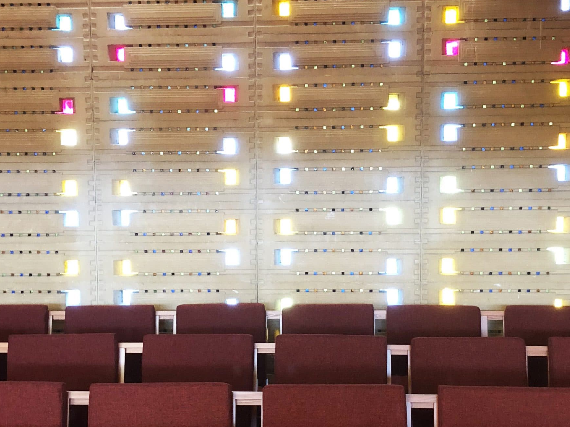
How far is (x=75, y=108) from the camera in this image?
4.46 metres

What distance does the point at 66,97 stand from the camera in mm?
4454

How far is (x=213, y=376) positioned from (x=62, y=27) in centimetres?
312

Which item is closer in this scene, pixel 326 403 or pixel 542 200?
pixel 326 403

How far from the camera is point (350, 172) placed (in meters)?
4.45

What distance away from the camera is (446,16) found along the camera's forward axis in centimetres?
440

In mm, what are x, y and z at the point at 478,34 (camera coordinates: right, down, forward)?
(1494, -1384, 4398)

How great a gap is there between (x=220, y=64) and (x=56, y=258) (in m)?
2.09

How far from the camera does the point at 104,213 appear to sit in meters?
4.48

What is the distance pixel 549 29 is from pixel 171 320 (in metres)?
3.73

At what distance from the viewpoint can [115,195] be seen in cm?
448

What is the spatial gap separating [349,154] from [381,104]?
45 centimetres

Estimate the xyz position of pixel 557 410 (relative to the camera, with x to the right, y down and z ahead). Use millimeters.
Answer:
(1142, 827, 2300)

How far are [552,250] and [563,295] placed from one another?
371 mm

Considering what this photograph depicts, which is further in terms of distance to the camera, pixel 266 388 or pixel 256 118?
pixel 256 118

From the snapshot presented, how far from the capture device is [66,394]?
7.84 feet

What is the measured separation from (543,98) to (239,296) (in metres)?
2.86

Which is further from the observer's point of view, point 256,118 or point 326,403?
point 256,118

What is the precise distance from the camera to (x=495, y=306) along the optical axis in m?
4.47

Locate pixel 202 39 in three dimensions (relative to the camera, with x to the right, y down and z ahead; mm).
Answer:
(-657, -1378, 4429)

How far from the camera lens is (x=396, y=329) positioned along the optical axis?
3.95 meters
